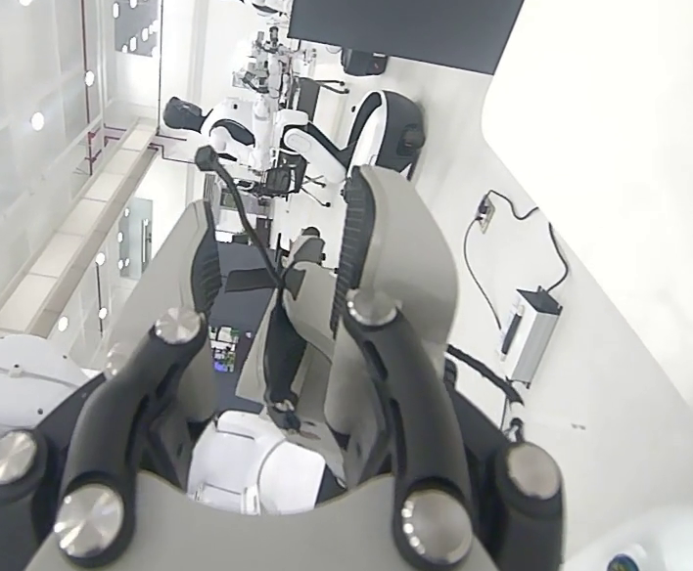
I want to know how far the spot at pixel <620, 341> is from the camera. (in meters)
The camera is 1.333 meters from the spot at pixel <620, 341>.
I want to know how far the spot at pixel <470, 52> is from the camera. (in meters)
The camera is 1.568 meters from the spot at pixel <470, 52>.
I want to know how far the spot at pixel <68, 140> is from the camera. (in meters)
The camera is 5.924 meters from the spot at pixel <68, 140>.
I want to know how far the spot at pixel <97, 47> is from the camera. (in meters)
The camera is 5.856 meters from the spot at pixel <97, 47>.
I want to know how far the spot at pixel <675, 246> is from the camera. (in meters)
The camera is 0.324 meters from the spot at pixel <675, 246>.
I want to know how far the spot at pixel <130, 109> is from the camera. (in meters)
The camera is 6.537 meters from the spot at pixel <130, 109>.
